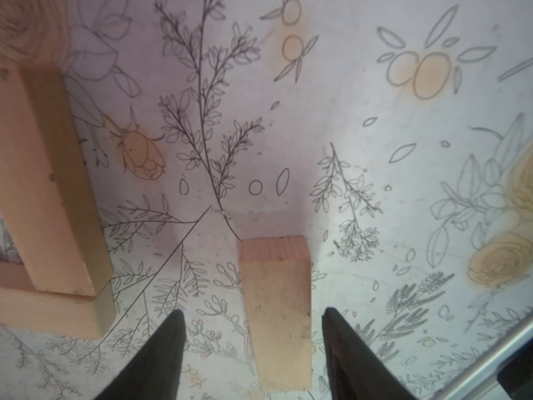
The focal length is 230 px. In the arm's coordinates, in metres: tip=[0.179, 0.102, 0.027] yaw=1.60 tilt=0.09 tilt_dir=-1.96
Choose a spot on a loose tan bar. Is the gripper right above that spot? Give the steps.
Loose tan bar: at (276, 293)
Going straight down, the gripper lands at: (255, 312)
Error right in the image ≈ 0.009 m
Error up in the image ≈ 0.011 m
Image right, in the arm's axes = (cos(yaw), sin(yaw)) = (cos(1.60), sin(1.60)) = (-0.029, 1.000)
Image up, in the arm's axes = (-sin(yaw), cos(yaw)) = (-1.000, -0.029)
Move = error right × image right + error up × image up = 0.009 × (-0.029, 1.000) + 0.011 × (-1.000, -0.029) = (-0.011, 0.009) m
Target = tip + move = (0.179, 0.102) + (-0.011, 0.009) = (0.168, 0.111) m
Length of the move = √((-0.011)² + 0.009²) = 0.014 m
Lined up (within 0.02 m)? 0.014 < 0.02, so yes
